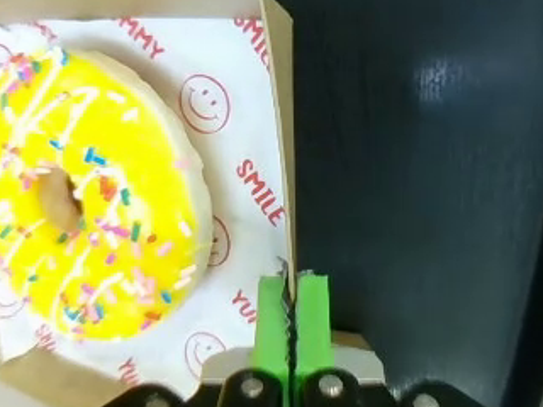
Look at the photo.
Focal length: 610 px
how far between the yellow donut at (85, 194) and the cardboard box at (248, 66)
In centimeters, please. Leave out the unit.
5.7

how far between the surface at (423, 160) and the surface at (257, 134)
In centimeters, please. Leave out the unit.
16.7

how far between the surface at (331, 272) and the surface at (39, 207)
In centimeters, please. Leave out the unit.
19.1

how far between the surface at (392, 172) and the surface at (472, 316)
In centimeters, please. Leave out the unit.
9.8

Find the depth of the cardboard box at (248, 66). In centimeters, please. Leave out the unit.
15.2

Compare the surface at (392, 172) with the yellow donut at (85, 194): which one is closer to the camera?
yellow donut at (85, 194)

